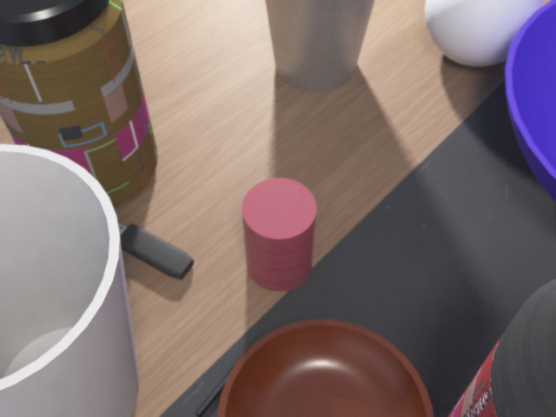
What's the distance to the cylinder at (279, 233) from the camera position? 28.5 cm.
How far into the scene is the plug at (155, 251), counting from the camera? 32.9 cm.
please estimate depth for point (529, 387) 16.8 cm.
